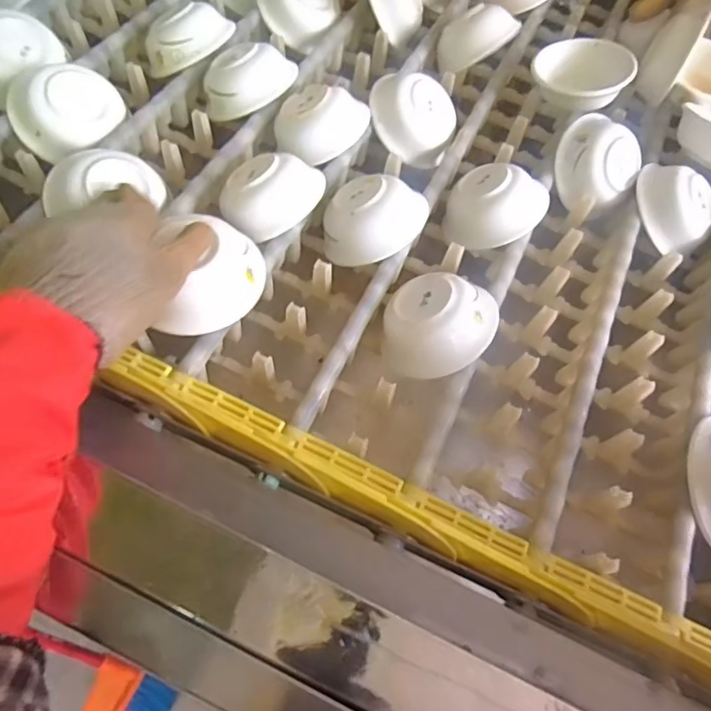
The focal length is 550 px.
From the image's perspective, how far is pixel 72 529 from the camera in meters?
0.348

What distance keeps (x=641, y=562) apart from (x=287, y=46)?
2.235 ft

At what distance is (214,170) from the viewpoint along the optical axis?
0.547 metres

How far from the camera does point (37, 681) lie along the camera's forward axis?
0.264m

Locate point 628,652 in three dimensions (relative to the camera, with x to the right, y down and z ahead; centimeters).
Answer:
(18.9, 20.3, 37.5)

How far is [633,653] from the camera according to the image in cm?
37.5

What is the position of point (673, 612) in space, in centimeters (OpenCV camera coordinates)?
(23.1, 18.5, 39.0)

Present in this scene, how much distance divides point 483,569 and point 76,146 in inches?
21.66

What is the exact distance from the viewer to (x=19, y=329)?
1.033 ft

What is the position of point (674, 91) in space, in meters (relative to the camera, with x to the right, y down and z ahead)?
(0.380, -0.316, 0.619)

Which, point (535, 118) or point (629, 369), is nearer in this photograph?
point (629, 369)

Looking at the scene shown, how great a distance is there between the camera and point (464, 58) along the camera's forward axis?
650 millimetres

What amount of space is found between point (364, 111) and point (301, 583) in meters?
0.473

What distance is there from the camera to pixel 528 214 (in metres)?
0.539

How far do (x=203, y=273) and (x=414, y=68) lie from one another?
16.21 inches

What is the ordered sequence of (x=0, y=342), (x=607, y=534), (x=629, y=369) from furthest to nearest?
1. (x=629, y=369)
2. (x=607, y=534)
3. (x=0, y=342)

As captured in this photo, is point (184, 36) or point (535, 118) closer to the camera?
point (184, 36)

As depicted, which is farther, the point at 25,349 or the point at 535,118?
the point at 535,118

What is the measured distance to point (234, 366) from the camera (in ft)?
1.660

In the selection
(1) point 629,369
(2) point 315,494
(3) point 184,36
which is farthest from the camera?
(3) point 184,36

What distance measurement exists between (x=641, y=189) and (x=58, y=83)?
0.599 metres

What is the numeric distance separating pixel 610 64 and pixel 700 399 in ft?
1.334

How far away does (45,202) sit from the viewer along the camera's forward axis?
0.516m
